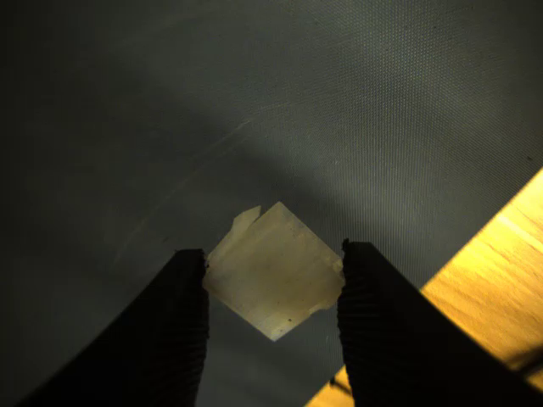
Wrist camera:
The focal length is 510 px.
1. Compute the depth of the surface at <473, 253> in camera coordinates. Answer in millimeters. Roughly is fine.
Close to 173 millimetres.
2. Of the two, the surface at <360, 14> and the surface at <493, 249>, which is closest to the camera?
The surface at <360, 14>, it seems.
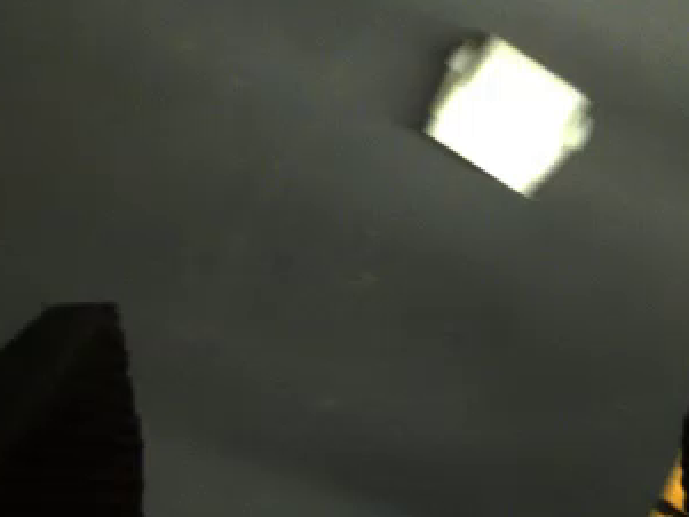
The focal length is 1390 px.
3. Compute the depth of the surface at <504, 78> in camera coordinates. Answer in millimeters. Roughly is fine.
Close to 248 millimetres.
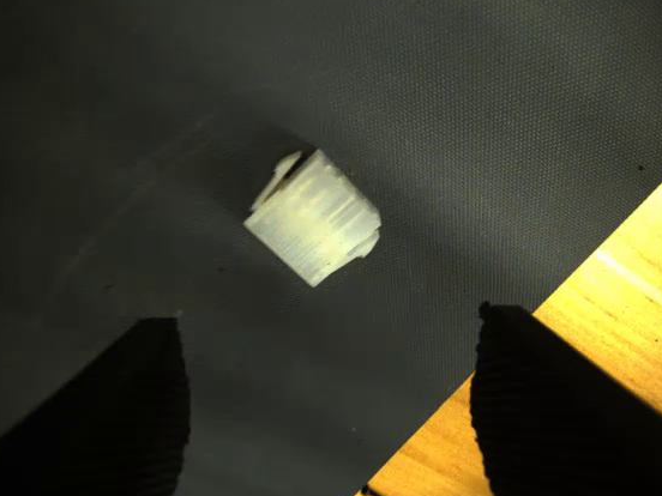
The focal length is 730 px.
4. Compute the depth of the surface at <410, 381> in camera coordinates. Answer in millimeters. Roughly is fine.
Close to 194 millimetres.
